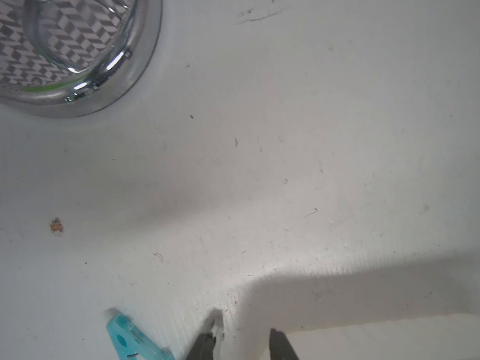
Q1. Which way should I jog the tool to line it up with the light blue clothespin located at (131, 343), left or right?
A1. left

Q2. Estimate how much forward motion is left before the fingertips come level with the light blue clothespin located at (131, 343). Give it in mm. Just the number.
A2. 49

